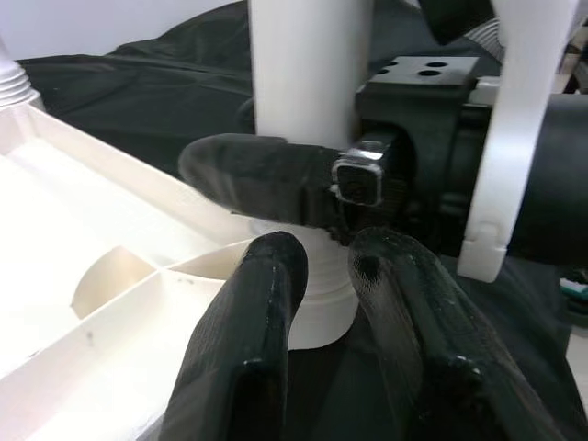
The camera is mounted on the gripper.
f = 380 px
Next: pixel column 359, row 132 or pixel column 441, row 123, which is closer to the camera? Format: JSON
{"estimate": "pixel column 441, row 123"}
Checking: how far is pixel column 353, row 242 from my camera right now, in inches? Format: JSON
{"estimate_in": 3.8}
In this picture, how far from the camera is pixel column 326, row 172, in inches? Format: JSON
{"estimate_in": 3.8}
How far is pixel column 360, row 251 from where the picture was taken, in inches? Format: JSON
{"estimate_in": 3.5}
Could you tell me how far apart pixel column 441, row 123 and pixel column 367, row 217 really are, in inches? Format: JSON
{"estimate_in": 1.1}
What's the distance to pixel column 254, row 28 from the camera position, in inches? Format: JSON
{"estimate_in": 4.5}
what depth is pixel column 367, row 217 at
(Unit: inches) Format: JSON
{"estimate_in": 3.9}
